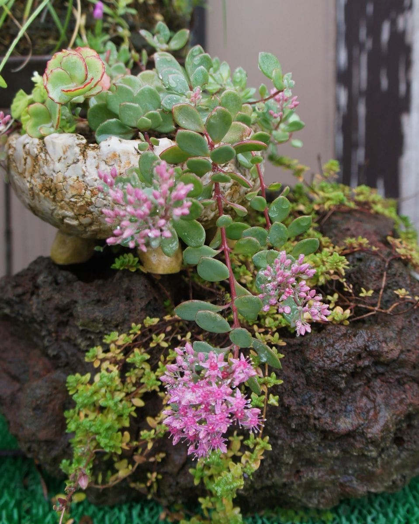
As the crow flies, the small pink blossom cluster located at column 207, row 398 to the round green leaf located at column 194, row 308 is 5.8cm.
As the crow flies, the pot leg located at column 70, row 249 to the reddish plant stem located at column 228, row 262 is 14.2cm.
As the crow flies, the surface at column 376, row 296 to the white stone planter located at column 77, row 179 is 21.1cm.
